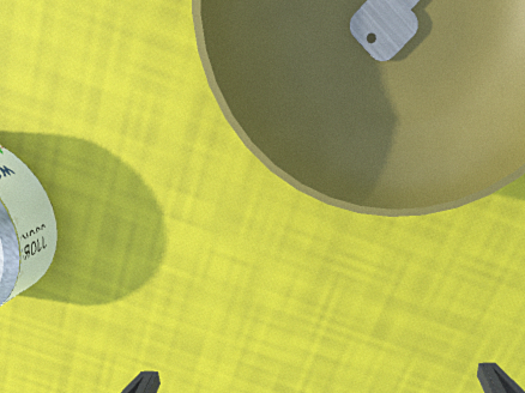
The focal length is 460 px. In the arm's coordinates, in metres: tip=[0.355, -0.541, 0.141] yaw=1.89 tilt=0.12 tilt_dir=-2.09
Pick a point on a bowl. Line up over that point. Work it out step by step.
Bowl: pixel (462, 62)
Where the gripper would land: (333, 254)
Error right in the picture ≈ 0.054 m
Error up in the picture ≈ 0.087 m
Picture right, in the arm's axes = (cos(yaw), sin(yaw)) = (cos(1.89), sin(1.89)) = (-0.314, 0.949)
Picture up, in the arm's axes = (-sin(yaw), cos(yaw)) = (-0.949, -0.314)
Move = error right × picture right + error up × picture up = 0.054 × (-0.314, 0.949) + 0.087 × (-0.949, -0.314) = (-0.100, 0.024) m
Target = tip + move = (0.355, -0.541) + (-0.100, 0.024) = (0.255, -0.517) m
Distance to move = √((-0.100)² + 0.024²) = 0.103 m
Lined up before the move (within 0.02 m)? 0.103 ≥ 0.02, so no
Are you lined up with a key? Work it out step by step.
Key: pixel (394, 12)
Where the gripper would land: (333, 254)
Error right in the picture ≈ 0.026 m
Error up in the picture ≈ 0.106 m
Picture right, in the arm's axes = (cos(yaw), sin(yaw)) = (cos(1.89), sin(1.89)) = (-0.314, 0.949)
Picture up, in the arm's axes = (-sin(yaw), cos(yaw)) = (-0.949, -0.314)
Move = error right × picture right + error up × picture up = 0.026 × (-0.314, 0.949) + 0.106 × (-0.949, -0.314) = (-0.109, -0.009) m
Target = tip + move = (0.355, -0.541) + (-0.109, -0.009) = (0.246, -0.550) m
Distance to move = √((-0.109)² + (-0.009)²) = 0.109 m
Lined up (within 0.02 m)? 0.109 ≥ 0.02, so no
